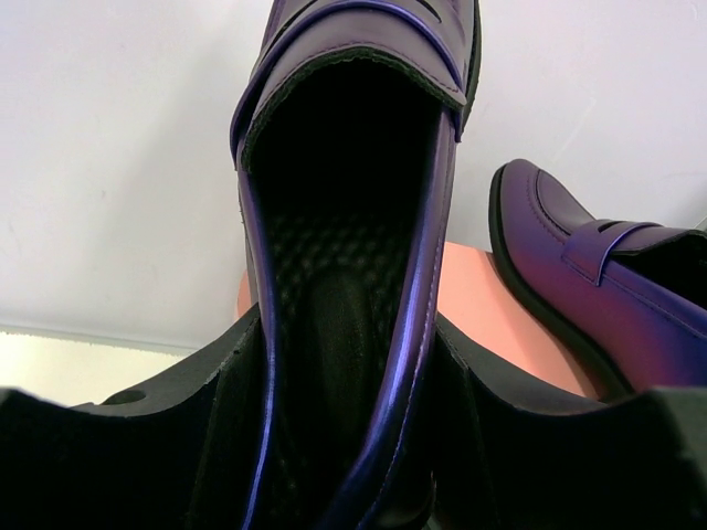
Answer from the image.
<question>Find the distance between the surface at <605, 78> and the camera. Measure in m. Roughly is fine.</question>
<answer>0.40 m.</answer>
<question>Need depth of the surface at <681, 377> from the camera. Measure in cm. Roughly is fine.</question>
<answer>20 cm.</answer>
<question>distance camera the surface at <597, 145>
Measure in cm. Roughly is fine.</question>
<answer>45 cm.</answer>
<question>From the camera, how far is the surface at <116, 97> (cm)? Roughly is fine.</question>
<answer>38 cm.</answer>
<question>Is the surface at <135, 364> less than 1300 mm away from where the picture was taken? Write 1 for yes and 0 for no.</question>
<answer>1</answer>
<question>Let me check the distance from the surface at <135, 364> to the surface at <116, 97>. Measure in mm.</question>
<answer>354 mm.</answer>
